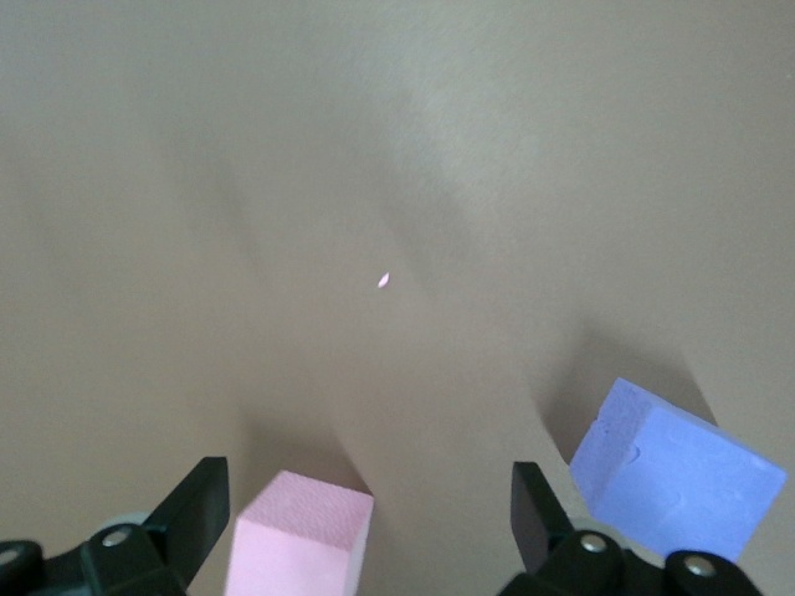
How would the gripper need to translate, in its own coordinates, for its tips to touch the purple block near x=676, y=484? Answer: 13.0 centimeters right, 2.1 centimeters down and 4.3 centimeters forward to get there.
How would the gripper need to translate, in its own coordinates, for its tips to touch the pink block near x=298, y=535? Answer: 4.1 centimeters left, 5.9 centimeters down and 6.8 centimeters forward to get there.
